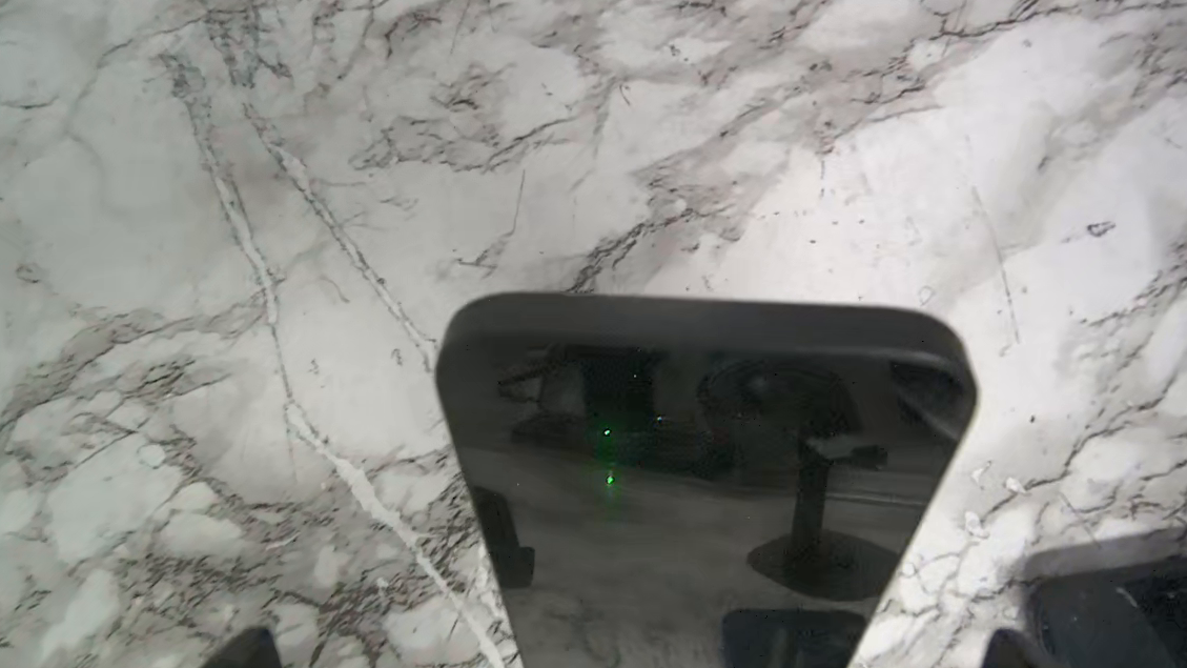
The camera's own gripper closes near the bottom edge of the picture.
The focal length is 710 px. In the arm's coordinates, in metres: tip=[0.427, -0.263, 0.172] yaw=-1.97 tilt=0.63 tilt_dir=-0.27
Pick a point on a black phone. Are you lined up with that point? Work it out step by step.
Black phone: at (699, 482)
Where the gripper would land if lowered straight down: (630, 598)
Gap right in the image ≈ 0.011 m
Gap up in the image ≈ 0.022 m
Image right, in the arm's axes = (cos(yaw), sin(yaw)) = (cos(-1.97), sin(-1.97)) = (-0.389, -0.921)
Image up, in the arm's axes = (-sin(yaw), cos(yaw)) = (0.921, -0.389)
Move = gap right × image right + gap up × image up = 0.011 × (-0.389, -0.921) + 0.022 × (0.921, -0.389) = (0.016, -0.019) m
Goal = tip + move = (0.427, -0.263) + (0.016, -0.019) = (0.443, -0.282) m
Length of the move = √(0.016² + (-0.019)²) = 0.025 m
Lined up (within 0.02 m)? 0.025 ≥ 0.02, so no
